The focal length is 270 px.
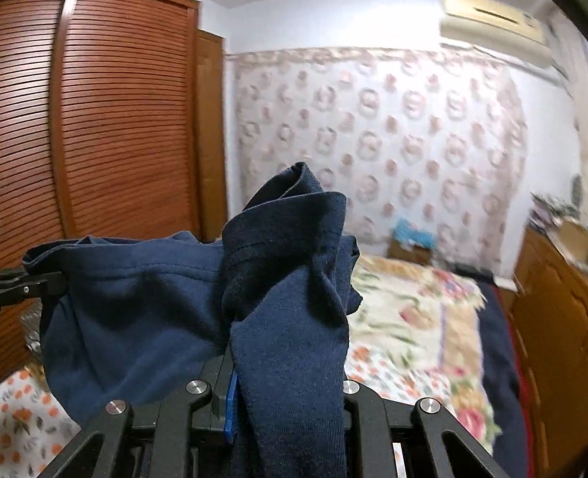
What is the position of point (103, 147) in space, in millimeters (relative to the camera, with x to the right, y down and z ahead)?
(-656, -347, 758)

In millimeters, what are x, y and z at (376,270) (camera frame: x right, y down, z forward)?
(360, 131, 1159)

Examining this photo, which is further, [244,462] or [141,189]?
[141,189]

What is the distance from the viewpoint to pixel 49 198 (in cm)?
60.3

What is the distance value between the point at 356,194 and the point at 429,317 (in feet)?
3.988

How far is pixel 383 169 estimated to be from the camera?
177.0 cm

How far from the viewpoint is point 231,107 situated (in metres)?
2.047

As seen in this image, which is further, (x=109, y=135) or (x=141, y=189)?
(x=141, y=189)

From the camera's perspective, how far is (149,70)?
0.835m

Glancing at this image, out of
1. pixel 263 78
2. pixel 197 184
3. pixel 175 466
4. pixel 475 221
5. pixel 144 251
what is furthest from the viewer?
pixel 263 78

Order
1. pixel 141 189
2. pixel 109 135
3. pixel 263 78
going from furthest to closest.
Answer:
pixel 263 78, pixel 141 189, pixel 109 135

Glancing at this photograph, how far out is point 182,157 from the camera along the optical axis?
1150mm

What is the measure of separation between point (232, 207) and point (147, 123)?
1469mm

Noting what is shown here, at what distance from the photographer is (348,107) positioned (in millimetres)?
1715

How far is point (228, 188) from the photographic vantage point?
2.318 m

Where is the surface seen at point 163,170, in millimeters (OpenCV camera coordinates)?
(-548, -307, 1059)

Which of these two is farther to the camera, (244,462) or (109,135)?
(109,135)

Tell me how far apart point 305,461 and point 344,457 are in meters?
0.013

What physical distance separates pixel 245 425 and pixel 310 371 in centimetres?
3.0

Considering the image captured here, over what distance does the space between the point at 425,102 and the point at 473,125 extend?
0.350 metres

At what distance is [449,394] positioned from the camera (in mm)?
518

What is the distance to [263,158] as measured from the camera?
2100 mm

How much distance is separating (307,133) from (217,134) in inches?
26.95
